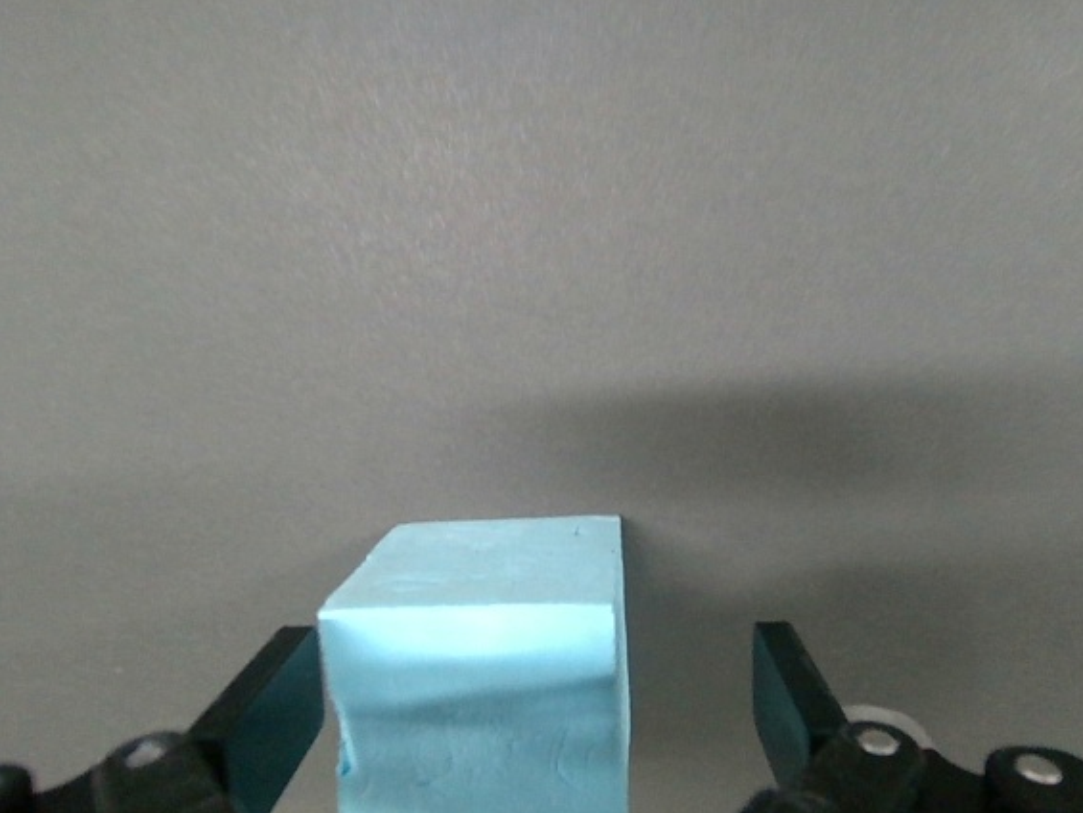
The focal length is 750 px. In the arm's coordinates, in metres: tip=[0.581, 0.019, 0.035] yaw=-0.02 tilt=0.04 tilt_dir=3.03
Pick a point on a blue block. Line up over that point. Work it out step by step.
Blue block: at (476, 650)
Where the gripper would land: (540, 672)
Gap right in the image: about -0.009 m
Gap up in the image: about 0.016 m
Image right, in the arm's axes = (cos(yaw), sin(yaw)) = (cos(-0.02), sin(-0.02)) = (1.000, -0.020)
Image up, in the arm's axes = (-sin(yaw), cos(yaw)) = (0.020, 1.000)
Move = gap right * image right + gap up * image up = -0.009 * (1.000, -0.020) + 0.016 * (0.020, 1.000) = (-0.009, 0.016) m
Target = tip + move = (0.581, 0.019) + (-0.009, 0.016) = (0.572, 0.035) m
Distance to move = sqrt((-0.009)^2 + 0.016^2) = 0.018 m
Lined up already (within 0.02 m)? 0.018 < 0.02, so yes
